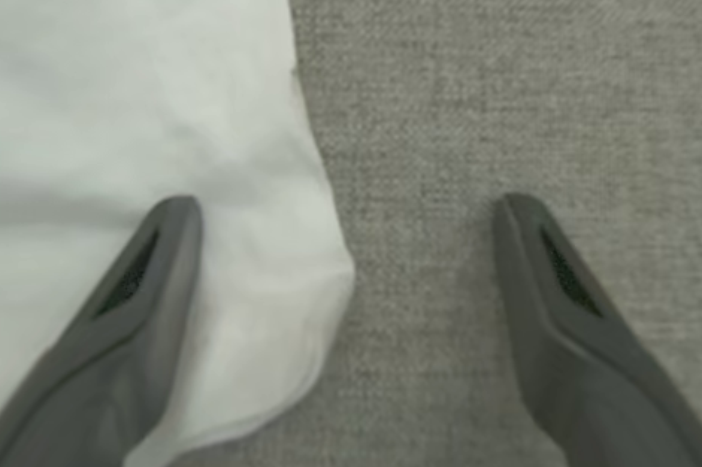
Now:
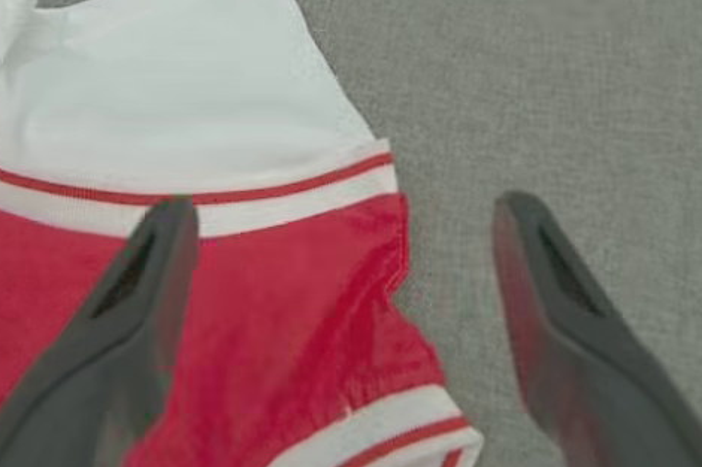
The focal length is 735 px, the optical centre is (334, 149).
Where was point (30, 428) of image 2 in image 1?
on the gripper
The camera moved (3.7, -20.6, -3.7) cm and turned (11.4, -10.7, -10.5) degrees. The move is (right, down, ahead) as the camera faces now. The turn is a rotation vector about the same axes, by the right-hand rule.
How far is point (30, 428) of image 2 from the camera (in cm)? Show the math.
Match in image 1: it moves with the camera, so can't triangulate
Estimated depth ≈ 6.8 cm
